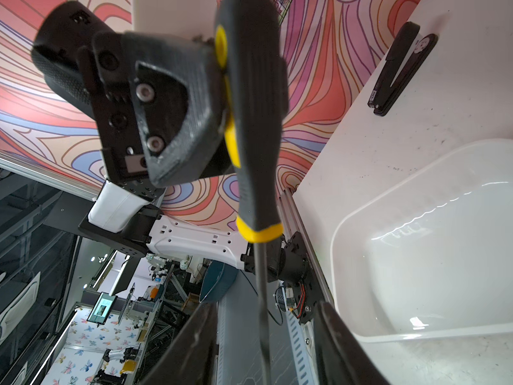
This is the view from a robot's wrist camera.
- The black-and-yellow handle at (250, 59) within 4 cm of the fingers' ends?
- Nope.
